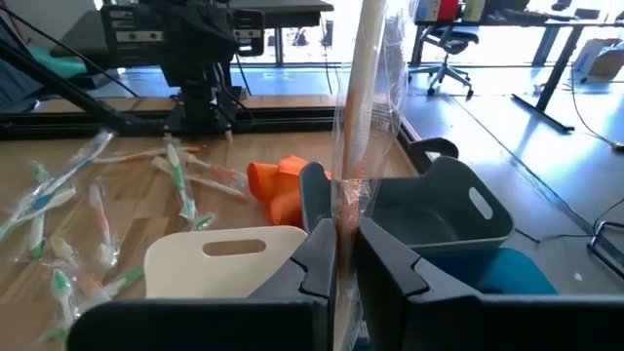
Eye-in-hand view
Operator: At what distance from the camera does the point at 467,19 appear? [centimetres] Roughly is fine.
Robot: Depth: 205 centimetres.
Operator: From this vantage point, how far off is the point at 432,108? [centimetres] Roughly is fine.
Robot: 286 centimetres, roughly.
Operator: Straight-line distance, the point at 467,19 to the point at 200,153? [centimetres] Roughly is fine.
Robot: Best guess: 215 centimetres.
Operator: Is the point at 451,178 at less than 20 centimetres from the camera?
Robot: Nope.
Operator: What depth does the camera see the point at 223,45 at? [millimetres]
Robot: That's 321 millimetres.
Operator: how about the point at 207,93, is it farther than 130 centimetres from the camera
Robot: Nope.
